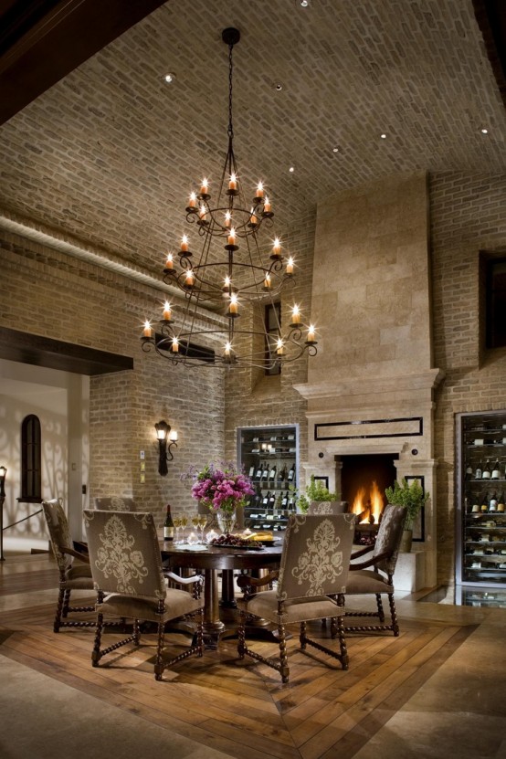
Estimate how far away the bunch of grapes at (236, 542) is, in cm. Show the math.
Opposite edges: (211, 541), (262, 543)
Real size: about 38.0 cm
Apparent size = sqrt((262 - 211)^2 + (543 - 541)^2) = 51 px
Focal length: about 620 px
Depth = focal length * real size / apparent size = 620 * 38.0 / 51 = 462.0 cm
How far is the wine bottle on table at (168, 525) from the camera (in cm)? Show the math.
Opposite edges: (168, 504), (168, 541)
Real size: about 30.2 cm
Apparent size = 541 - 504 = 37 px
Depth = focal length * real size / apparent size = 620 * 30.2 / 37 = 506.1 cm
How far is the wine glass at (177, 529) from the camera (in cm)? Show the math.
Opposite edges: (177, 517), (178, 542)
Real size: about 19.8 cm
Apparent size = sqrt((178 - 177)^2 + (542 - 517)^2) = 25 px
Depth = focal length * real size / apparent size = 620 * 19.8 / 25 = 491.0 cm
